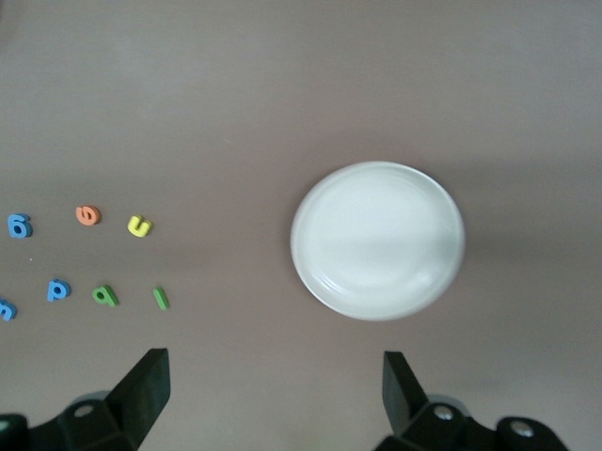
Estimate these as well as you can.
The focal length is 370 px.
Relative to my fingertips, how far to the side is the beige plate seen at column 376, row 240?
=> Right by 103 mm
From where this photo was taken, how far away is the beige plate seen at column 376, row 240?
=> 447 mm
From the wrist camera's point of view, how high or low is the beige plate seen at column 376, row 240 relative to the gripper's aim?
=> Up by 11 mm
